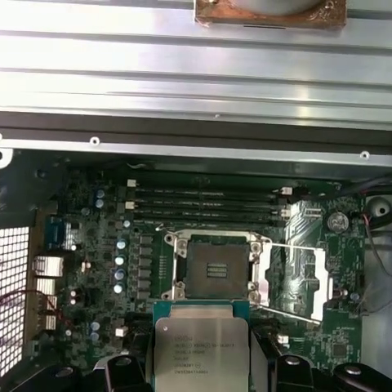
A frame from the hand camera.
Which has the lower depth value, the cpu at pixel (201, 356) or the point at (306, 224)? The cpu at pixel (201, 356).
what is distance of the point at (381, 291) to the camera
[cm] 32.6 cm.
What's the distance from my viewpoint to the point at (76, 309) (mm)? 301 mm.
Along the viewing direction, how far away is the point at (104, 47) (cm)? 33.3 cm.
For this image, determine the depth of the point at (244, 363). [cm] 13.8 cm.
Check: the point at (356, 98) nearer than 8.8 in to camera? No.
